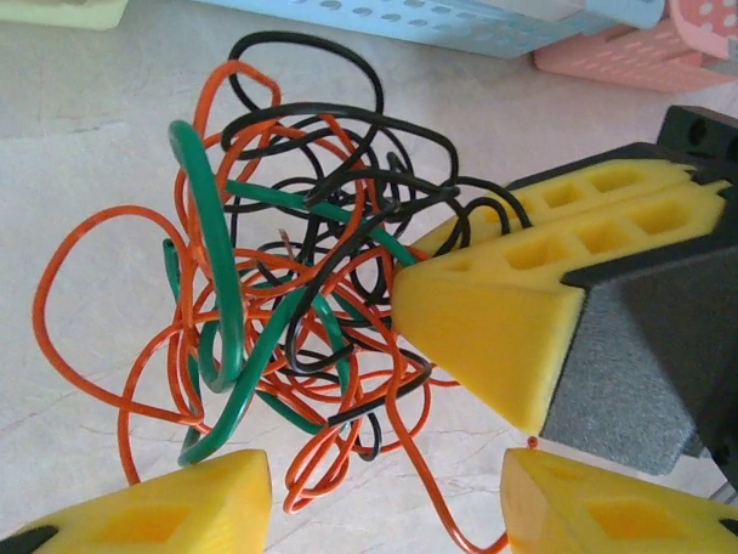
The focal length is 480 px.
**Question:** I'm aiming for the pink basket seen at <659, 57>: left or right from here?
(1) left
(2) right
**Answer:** 2

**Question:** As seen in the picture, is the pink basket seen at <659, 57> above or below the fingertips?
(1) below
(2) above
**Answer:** 2

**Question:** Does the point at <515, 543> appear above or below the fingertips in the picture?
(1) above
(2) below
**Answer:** 2

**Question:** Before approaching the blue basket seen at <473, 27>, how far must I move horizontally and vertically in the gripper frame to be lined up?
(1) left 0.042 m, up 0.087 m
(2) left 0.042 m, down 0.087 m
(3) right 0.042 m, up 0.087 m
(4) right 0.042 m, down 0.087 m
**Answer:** 3

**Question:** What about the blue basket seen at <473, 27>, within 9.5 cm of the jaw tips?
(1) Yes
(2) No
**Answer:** 2

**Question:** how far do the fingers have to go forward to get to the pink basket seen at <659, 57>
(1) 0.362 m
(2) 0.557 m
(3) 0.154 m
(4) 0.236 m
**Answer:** 4

